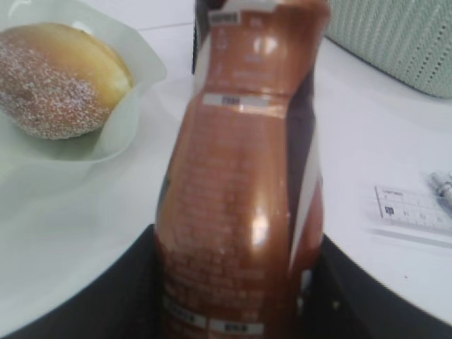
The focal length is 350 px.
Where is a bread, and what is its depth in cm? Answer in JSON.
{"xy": [65, 80], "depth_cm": 18.2}
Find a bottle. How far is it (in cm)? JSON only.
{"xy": [239, 222], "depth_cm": 8.2}
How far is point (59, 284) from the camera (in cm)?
16.2
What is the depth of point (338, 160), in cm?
25.1
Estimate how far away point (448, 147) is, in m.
0.281
